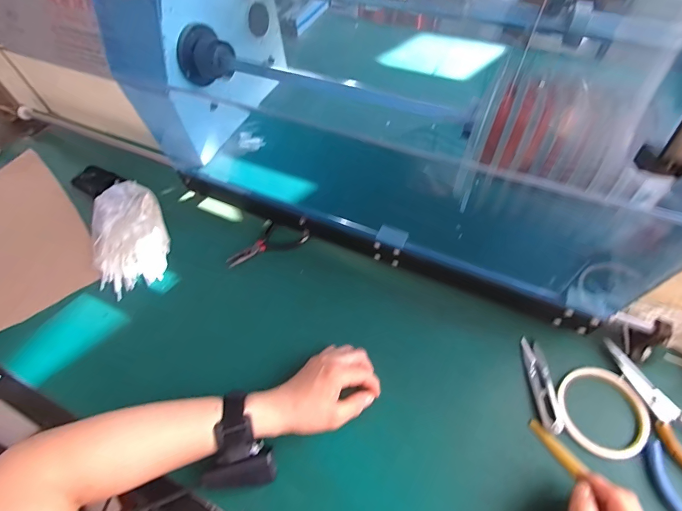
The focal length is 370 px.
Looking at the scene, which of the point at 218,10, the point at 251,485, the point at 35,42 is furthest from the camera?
the point at 35,42

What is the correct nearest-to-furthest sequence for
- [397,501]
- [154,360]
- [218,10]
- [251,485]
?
[251,485], [397,501], [154,360], [218,10]

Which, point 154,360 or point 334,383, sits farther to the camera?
point 154,360

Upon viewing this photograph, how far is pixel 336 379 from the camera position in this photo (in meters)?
0.389

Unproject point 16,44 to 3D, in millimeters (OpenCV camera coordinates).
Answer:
(-584, -380, 648)

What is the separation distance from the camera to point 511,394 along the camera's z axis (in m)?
0.424

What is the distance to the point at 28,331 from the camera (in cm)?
50.9

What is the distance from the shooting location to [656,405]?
411 mm

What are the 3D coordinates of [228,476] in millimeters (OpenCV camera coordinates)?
(-115, 224, 378)

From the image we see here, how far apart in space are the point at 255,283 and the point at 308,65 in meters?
0.542

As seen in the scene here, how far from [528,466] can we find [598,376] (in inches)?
5.41

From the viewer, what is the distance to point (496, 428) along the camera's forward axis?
417mm

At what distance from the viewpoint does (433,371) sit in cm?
46.6

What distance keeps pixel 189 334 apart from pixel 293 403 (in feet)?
0.733

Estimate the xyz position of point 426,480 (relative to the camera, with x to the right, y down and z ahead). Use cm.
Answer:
(9.8, 25.7, 42.7)

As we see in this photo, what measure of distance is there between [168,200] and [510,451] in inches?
23.98

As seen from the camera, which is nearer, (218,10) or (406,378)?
(406,378)

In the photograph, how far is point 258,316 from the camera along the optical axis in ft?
1.722

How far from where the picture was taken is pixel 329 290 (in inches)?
20.17

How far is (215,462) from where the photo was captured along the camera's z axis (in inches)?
14.82

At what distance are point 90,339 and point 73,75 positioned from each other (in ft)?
1.810

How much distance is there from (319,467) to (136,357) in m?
0.287

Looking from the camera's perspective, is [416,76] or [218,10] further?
[416,76]
